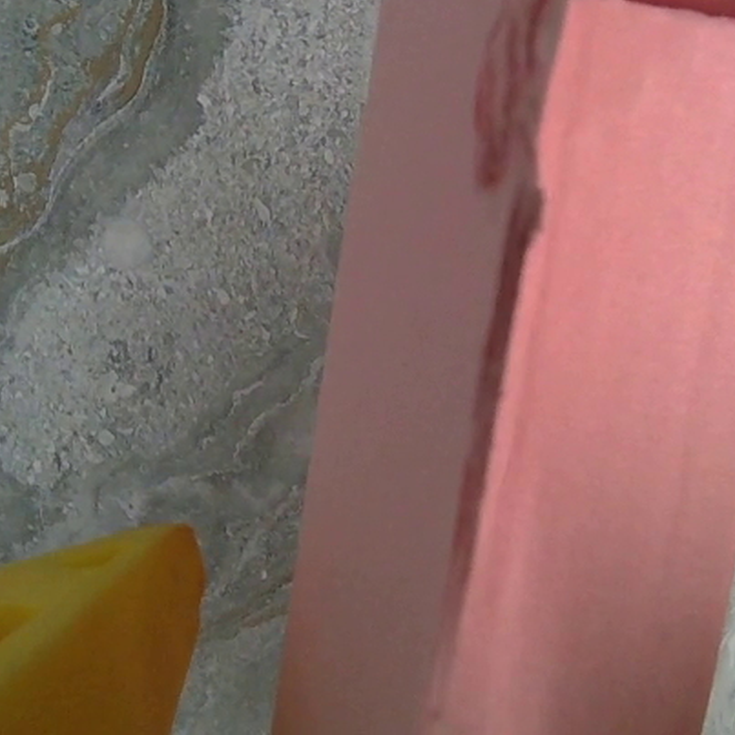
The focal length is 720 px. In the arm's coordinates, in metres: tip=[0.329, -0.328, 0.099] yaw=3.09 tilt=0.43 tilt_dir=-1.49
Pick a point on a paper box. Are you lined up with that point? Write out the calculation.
Paper box: pixel (562, 279)
Going straight down, the gripper lands at: (485, 567)
Gap right in the image ≈ 0.008 m
Gap up in the image ≈ 0.037 m
Image right, in the arm's axes = (cos(yaw), sin(yaw)) = (cos(3.09), sin(3.09)) = (-0.999, 0.052)
Image up, in the arm's axes = (-sin(yaw), cos(yaw)) = (-0.052, -0.999)
Move = gap right × image right + gap up × image up = 0.008 × (-0.999, 0.052) + 0.037 × (-0.052, -0.999) = (-0.010, -0.037) m
Target = tip + move = (0.329, -0.328) + (-0.010, -0.037) = (0.319, -0.365) m
Length of the move = √((-0.010)² + (-0.037)²) = 0.038 m
Lined up (within 0.02 m)? 0.038 ≥ 0.02, so no
